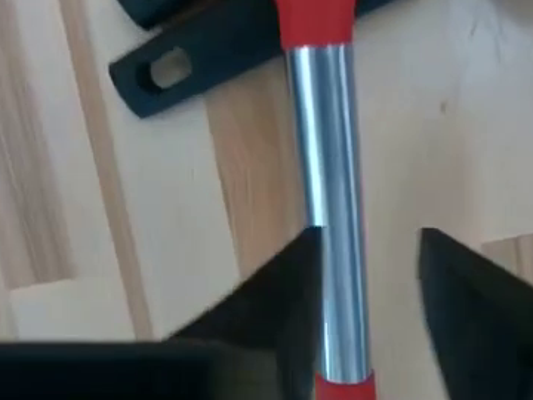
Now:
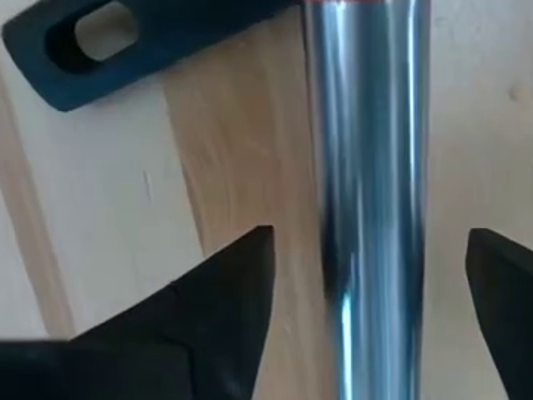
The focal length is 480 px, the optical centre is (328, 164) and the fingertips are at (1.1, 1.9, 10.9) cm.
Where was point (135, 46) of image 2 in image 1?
[189, 78]
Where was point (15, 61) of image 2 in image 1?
[116, 86]
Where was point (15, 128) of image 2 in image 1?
[109, 131]
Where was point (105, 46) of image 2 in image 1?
[170, 78]
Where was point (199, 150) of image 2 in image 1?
[227, 150]
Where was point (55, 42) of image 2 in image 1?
[140, 74]
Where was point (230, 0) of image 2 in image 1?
[248, 47]
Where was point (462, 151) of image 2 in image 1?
[411, 148]
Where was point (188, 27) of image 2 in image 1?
[222, 64]
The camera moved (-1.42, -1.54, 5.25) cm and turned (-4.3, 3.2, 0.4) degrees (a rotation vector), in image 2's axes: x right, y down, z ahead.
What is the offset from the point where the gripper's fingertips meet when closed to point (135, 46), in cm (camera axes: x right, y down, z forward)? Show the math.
Same point in image 1: (189, 78)
Lens distortion: small
Without the rotation = (189, 78) rotated by (4.3, -3.2, -0.4) degrees = (156, 39)
Disparity in x = 156 − 135 = 21 px
Pixels from centre = 156 − 328 = -172 px
Depth = (focal length × move right − pixels from centre × move ahead) ÷ disparity = (480 × (-1.42) − (-172) × 5.25) ÷ 21 = (-681.6 − (-903)) ÷ 21 = 221.4 ÷ 21 = 10.5 cm
Right of the camera = (x − centre x) × depth ÷ focal length = (135 − 328) × 10.5 ÷ 480 = -4.2 cm
Down from the camera = (y − centre y) × depth ÷ focal length = (46 − 164) × 10.5 ÷ 480 = -2.6 cm
Offset = (right, down, depth) − fingertips = (-4.2, -2.6, 10.5) − (1.1, 1.9, 10.9) = (-5.3, -4.5, -0.4) cm
Would closing now pinch that exact spot? no
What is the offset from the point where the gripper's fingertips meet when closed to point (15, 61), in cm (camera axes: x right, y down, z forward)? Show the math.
Same point in image 1: (116, 86)
Lens distortion: small
Without the rotation = (116, 86) rotated by (4.3, -3.2, -0.4) degrees = (79, 47)
Disparity in x = 79 − 15 = 64 px
Pixels from centre = 79 − 328 = -249 px
Depth = (focal length × move right − pixels from centre × move ahead) ÷ disparity = (480 × (-1.42) − (-249) × 5.25) ÷ 64 = (-681.6 − (-1307.25)) ÷ 64 = 625.65 ÷ 64 = 9.8 cm
Right of the camera = (x − centre x) × depth ÷ focal length = (15 − 328) × 9.8 ÷ 480 = -6.4 cm
Down from the camera = (y − centre y) × depth ÷ focal length = (61 − 164) × 9.8 ÷ 480 = -2.1 cm
Offset = (right, down, depth) − fingertips = (-6.4, -2.1, 9.8) − (1.1, 1.9, 10.9) = (-7.5, -4.0, -1.1) cm
Would closing now pinch that exact spot? no
